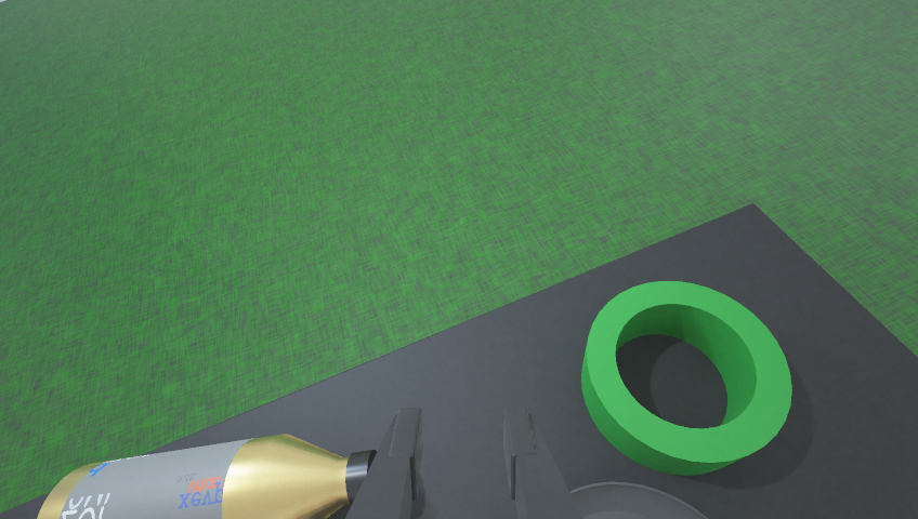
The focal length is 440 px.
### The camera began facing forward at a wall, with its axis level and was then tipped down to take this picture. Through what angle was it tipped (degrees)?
55

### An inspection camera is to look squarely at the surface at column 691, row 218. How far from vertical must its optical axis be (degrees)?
0

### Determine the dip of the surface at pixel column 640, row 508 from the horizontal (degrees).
31

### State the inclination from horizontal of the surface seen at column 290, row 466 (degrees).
32

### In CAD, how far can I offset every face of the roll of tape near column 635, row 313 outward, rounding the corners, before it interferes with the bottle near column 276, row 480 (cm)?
14

